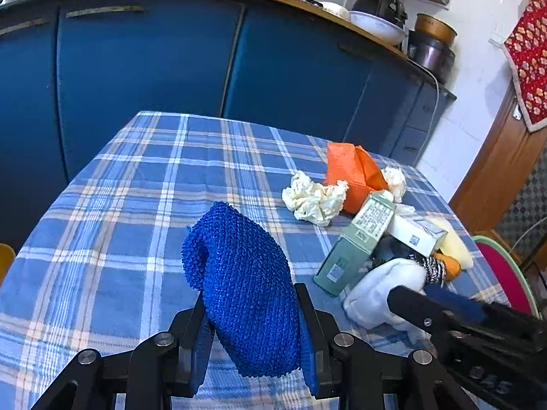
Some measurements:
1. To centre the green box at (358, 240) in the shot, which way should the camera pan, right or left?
right
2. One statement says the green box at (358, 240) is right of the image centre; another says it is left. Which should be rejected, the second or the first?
the second
